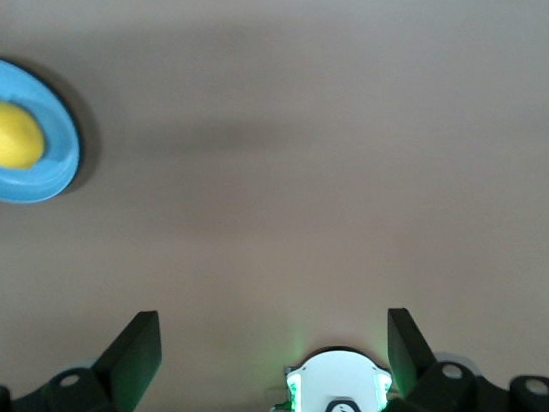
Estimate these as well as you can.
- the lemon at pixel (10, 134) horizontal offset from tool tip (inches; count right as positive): -12.7
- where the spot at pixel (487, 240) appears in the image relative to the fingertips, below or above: above
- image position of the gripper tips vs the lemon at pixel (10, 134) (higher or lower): lower
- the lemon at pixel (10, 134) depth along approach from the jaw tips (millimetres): 294
